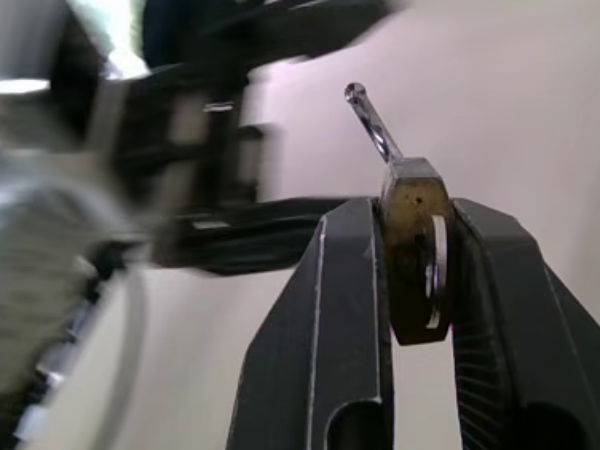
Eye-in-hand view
Between the spot at pixel x=35, y=69 and the brass padlock at x=415, y=251, how far is it? Use m. Return JSON. -> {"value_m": 0.126}
Determine whether the brass padlock at x=415, y=251 is located at a distance greater than 0.2 metres from the camera. Return JSON. -> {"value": false}
What's the depth of the spot at pixel x=31, y=55 in this frame? Use m. Return JSON. -> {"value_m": 0.170}
Estimate the camera's range to the spot at pixel x=302, y=16. Use m. Return JSON. -> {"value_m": 0.212}
At what distance from the camera does the spot at pixel x=35, y=69 appear? Use m. Return JSON. -> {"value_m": 0.170}
